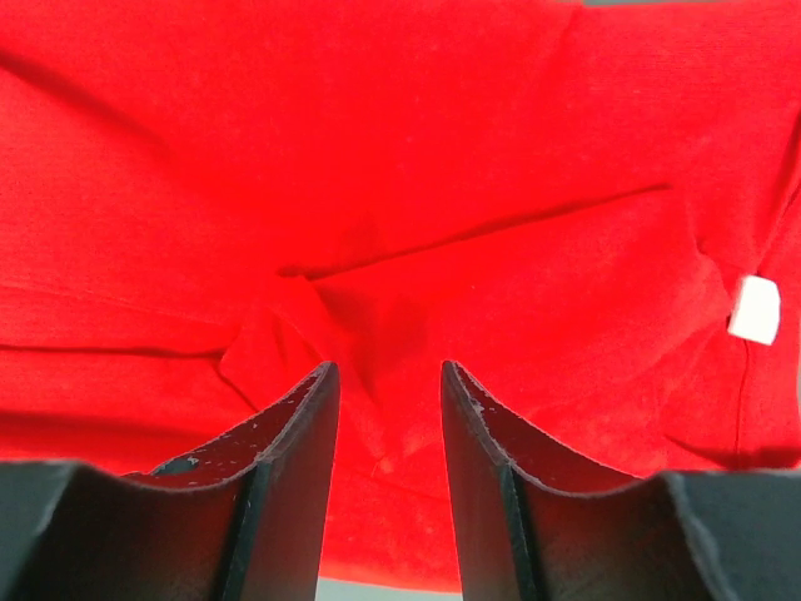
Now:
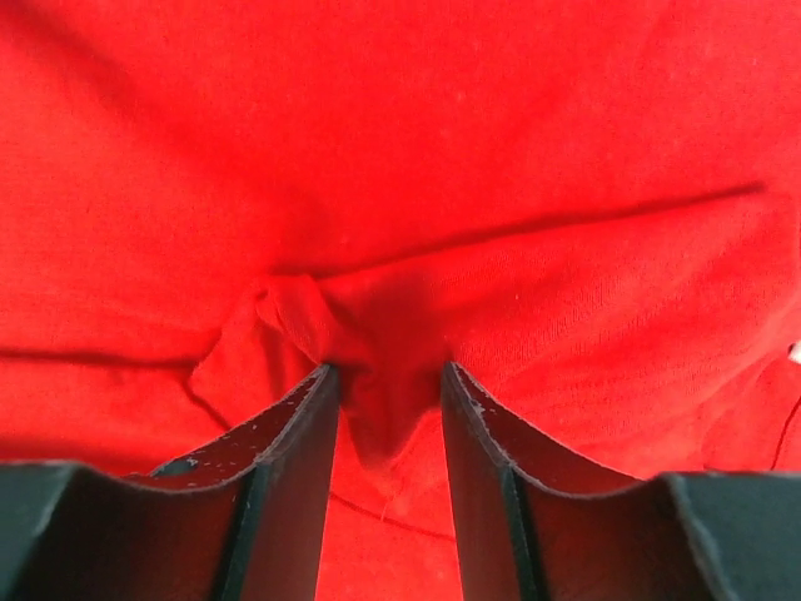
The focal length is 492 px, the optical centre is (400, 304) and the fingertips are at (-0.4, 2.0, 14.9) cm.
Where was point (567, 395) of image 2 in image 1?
[524, 367]
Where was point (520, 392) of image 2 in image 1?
[485, 368]
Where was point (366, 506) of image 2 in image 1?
[363, 472]
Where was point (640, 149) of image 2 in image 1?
[555, 163]
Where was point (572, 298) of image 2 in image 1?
[520, 287]
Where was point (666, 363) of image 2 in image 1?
[601, 336]
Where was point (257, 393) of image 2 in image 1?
[273, 376]
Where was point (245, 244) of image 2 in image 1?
[250, 254]
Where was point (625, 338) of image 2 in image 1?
[563, 317]
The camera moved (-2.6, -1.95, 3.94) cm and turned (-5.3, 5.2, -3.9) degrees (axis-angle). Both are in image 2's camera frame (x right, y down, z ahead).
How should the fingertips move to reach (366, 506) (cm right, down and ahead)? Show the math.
In image 1: (363, 472)
Lens distortion: small
With the camera's turn undone = (363, 472) rotated by (5.3, -5.2, 3.9) degrees = (310, 420)
Shift in y = 420 - 506 = -86 px
Pixels from centre = 420 - 304 = 116 px
Depth = (focal length * move down - pixels from centre * move ahead) / shift = (492 * (-1.95) - 116 * 3.94) / (-86) = (-959.4 - 457.04) / (-86) = -1416.44 / (-86) = 16.5 cm
Right of the camera = (x - centre x) * depth / focal length = (366 - 400) * 16.5 / 492 = -1.1 cm
Down from the camera = (y - centre y) * depth / focal length = (506 - 304) * 16.5 / 492 = 6.8 cm
Offset = (right, down, depth) - fingertips = (-1.1, 6.8, 16.5) - (-0.4, 2.0, 14.9) = (-0.7, 4.8, 1.6) cm
Between the fingers? no
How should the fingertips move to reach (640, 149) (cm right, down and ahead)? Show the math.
In image 1: (555, 163)
Lens distortion: small
With the camera's turn undone = (555, 163) rotated by (5.3, -5.2, 3.9) degrees = (522, 126)
Shift in x = 522 - 640 = -118 px
Pixels from centre = 522 - 400 = 122 px
Depth = (focal length * move right - pixels from centre * move ahead) / shift = (492 * (-2.6) - 122 * 3.94) / (-118) = (-1279.2 - 480.68) / (-118) = -1759.88 / (-118) = 14.9 cm
Right of the camera = (x - centre x) * depth / focal length = (640 - 400) * 14.9 / 492 = 7.3 cm
Down from the camera = (y - centre y) * depth / focal length = (149 - 304) * 14.9 / 492 = -4.7 cm
Offset = (right, down, depth) - fingertips = (7.3, -4.7, 14.9) - (-0.4, 2.0, 14.9) = (7.7, -6.7, 0.0) cm
Between the fingers? no
